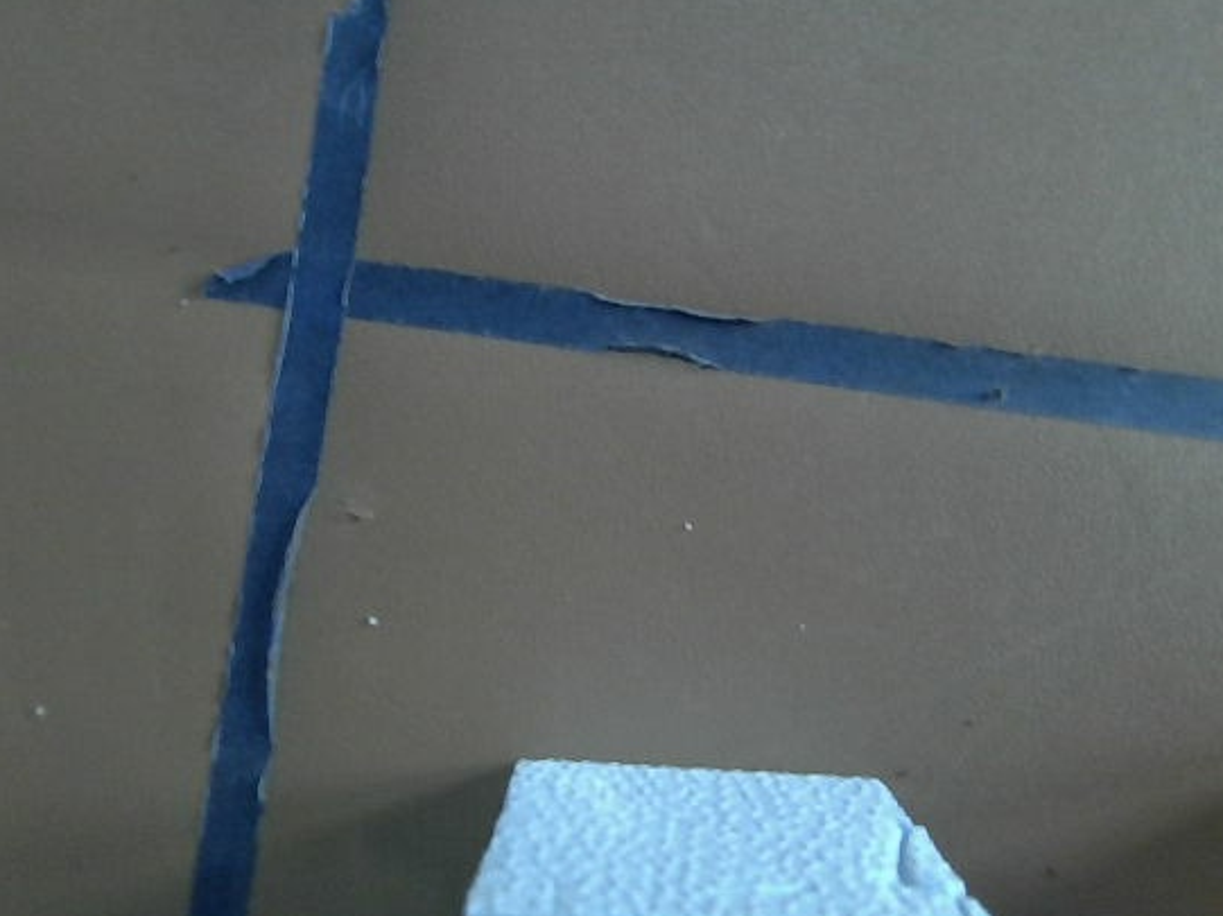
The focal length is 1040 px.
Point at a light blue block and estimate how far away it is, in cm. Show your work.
Position in the image: (625, 874)
Edges: (478, 873), (952, 873)
Apparent size = 952 - 478 = 474 px
Real size ~ 5.8 cm
Depth = focal length * real size / apparent size = 1040 * 5.8 / 474 = 12.7 cm
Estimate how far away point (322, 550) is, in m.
0.173
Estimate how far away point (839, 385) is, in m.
0.172
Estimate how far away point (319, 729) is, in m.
0.172
